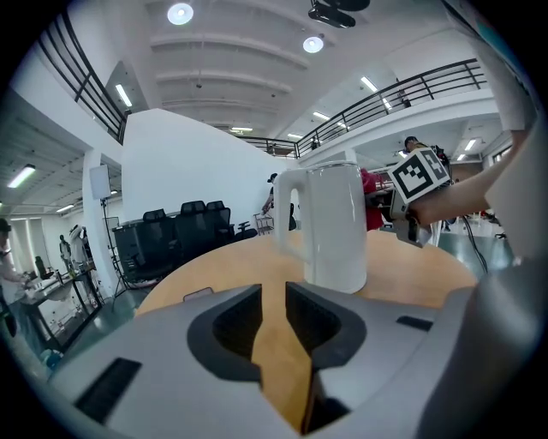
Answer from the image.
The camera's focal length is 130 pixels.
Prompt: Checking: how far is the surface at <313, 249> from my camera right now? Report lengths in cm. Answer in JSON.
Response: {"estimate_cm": 24.0}

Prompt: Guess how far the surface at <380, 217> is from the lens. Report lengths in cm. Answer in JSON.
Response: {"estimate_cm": 24.3}

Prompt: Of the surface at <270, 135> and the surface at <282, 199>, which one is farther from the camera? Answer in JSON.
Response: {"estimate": "surface at <270, 135>"}

